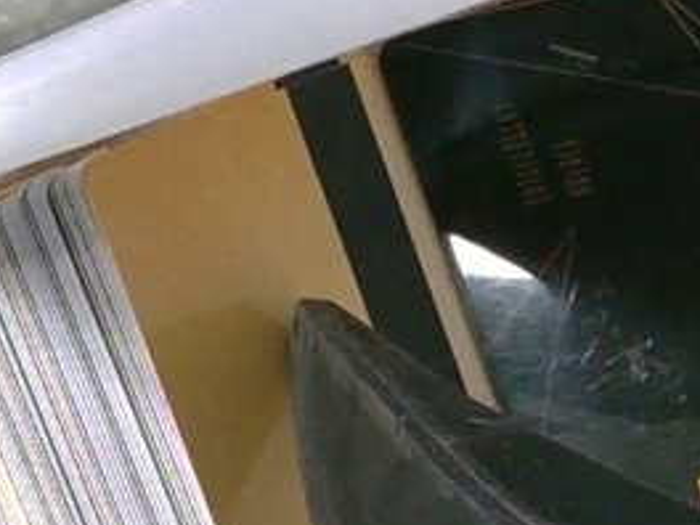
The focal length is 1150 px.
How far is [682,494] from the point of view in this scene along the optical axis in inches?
6.77

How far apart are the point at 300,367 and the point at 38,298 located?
3.5 cm

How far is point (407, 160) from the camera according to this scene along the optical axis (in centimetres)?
16.7

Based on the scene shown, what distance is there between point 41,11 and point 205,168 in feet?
0.212

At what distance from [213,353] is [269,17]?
0.062 metres

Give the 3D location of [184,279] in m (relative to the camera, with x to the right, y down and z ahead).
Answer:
(-0.021, 0.002, 0.147)

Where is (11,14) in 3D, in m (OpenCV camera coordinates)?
(-0.060, -0.044, 0.197)

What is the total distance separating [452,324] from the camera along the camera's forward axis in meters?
0.173

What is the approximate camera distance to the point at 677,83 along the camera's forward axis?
6.12 inches

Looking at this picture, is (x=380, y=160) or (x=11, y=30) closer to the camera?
(x=380, y=160)

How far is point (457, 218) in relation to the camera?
0.556ft

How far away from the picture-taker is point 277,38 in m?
0.098

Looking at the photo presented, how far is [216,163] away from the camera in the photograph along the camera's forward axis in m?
0.152

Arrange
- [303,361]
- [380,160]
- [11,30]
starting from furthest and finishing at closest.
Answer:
[11,30] → [380,160] → [303,361]

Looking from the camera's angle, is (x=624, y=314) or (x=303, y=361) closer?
(x=303, y=361)

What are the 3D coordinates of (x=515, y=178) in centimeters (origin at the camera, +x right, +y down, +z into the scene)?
(2.1, -1.2, 16.5)

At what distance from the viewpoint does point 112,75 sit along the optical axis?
0.342ft

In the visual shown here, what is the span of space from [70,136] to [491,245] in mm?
76

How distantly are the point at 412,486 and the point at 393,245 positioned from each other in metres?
0.075

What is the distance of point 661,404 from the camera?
170mm

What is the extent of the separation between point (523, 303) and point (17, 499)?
76 millimetres

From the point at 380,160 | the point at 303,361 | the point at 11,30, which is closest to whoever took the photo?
the point at 303,361
